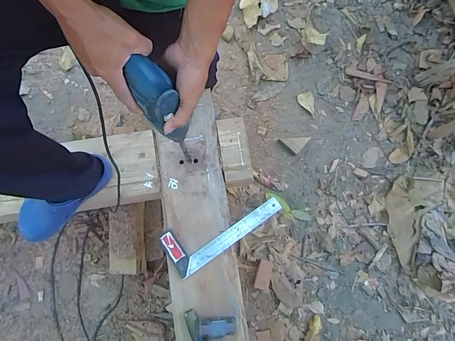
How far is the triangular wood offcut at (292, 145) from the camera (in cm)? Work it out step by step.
Edge pixels: (278, 139), (310, 138)
Physical size ≈ 12.7 cm
Size in pixels = √((310 - 278)² + (139 - 138)²) = 32 px
Focal length ≈ 310 px
Distance = focal length × physical size / size in pixels = 310 × 12.7 / 32 = 123.0 cm
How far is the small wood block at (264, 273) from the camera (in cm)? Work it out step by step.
Edge pixels: (266, 260), (260, 290)
Physical size ≈ 10.8 cm
Size in pixels = √((266 - 260)² + (290 - 260)²) = 31 px
Distance = focal length × physical size / size in pixels = 310 × 10.8 / 31 = 108.0 cm
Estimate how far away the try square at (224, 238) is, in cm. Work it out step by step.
Edge pixels: (173, 264), (274, 197)
Physical size ≈ 30.5 cm
Size in pixels = √((274 - 173)² + (264 - 197)²) = 121 px
Distance = focal length × physical size / size in pixels = 310 × 30.5 / 121 = 78.1 cm
